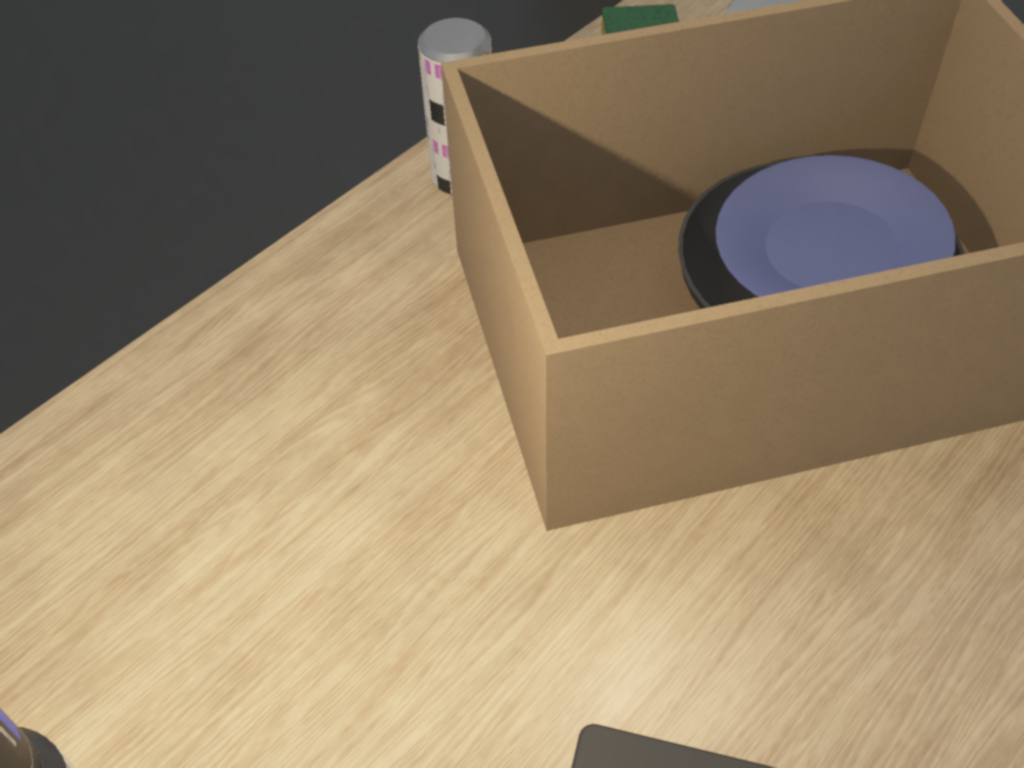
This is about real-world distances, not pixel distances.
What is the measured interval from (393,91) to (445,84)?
1.480 metres

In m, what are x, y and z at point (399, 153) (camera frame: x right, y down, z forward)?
(-0.204, -0.418, 2.039)

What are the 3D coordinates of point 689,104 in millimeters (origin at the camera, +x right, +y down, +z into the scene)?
(126, -199, 801)

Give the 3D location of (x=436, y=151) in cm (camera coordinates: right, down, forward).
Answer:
(-5.9, -18.0, 87.3)

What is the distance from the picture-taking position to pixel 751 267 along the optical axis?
2.566 feet

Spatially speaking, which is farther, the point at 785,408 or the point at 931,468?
the point at 931,468

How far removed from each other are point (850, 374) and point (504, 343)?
0.211 metres

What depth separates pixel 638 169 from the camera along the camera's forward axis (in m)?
0.836

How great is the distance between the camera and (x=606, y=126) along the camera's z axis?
0.797 meters

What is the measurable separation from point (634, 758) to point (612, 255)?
15.37 inches

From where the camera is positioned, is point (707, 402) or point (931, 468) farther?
point (931, 468)

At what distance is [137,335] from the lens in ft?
5.822

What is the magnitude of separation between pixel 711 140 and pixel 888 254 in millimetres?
153

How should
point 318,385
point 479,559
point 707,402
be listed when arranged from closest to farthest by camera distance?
1. point 707,402
2. point 479,559
3. point 318,385

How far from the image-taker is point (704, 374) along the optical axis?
620mm

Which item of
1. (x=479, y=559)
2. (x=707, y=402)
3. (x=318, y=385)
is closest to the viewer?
(x=707, y=402)

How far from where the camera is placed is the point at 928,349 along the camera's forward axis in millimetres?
657

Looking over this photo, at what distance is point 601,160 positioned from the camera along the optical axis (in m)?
0.820

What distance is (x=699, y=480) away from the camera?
2.313 feet

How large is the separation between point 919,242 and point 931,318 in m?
0.165

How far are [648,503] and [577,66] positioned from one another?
0.963 ft

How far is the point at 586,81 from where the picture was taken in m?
0.763

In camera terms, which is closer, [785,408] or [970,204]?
[785,408]
